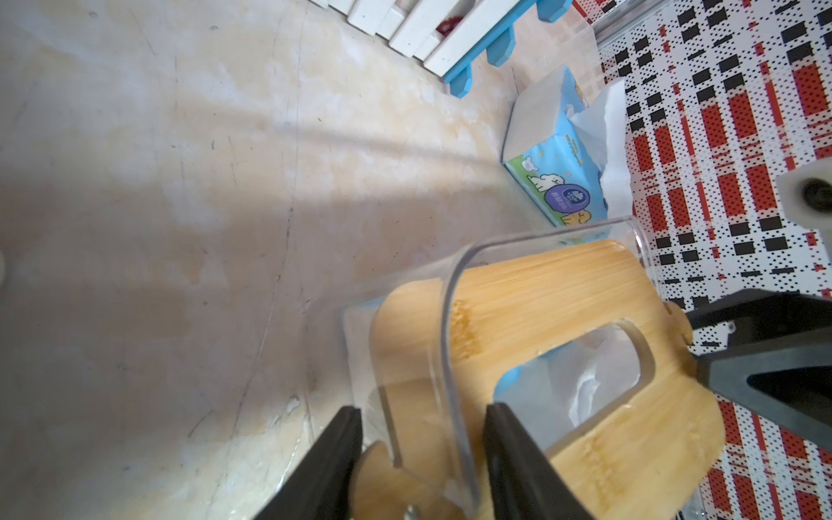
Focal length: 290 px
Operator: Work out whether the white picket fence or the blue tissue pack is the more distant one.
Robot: blue tissue pack
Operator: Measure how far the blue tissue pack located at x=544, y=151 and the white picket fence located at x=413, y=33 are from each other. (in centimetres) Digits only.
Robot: 13.7
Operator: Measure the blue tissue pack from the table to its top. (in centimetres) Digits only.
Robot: 6.0
